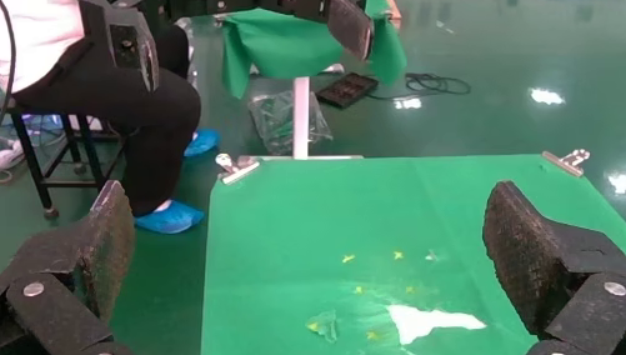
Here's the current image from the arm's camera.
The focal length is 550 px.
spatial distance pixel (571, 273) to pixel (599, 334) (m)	0.02
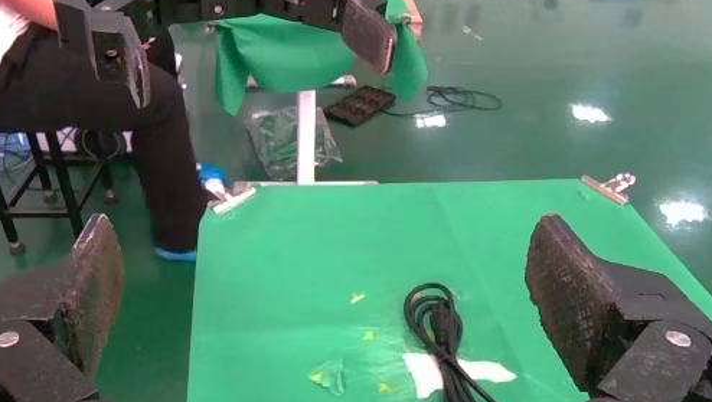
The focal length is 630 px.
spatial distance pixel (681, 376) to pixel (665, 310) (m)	0.02
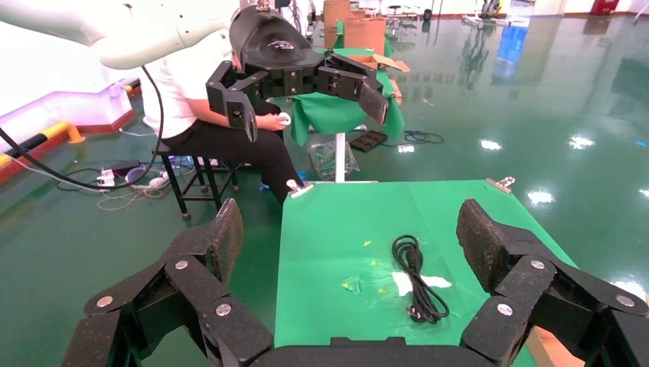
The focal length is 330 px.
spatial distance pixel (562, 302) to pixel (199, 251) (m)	0.11
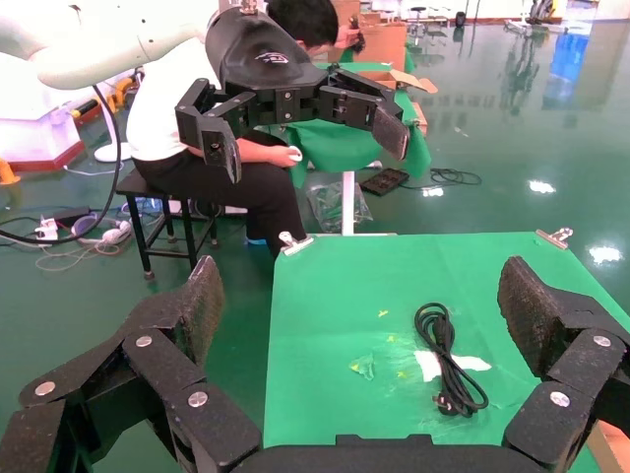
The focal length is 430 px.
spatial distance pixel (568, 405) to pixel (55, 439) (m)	0.09
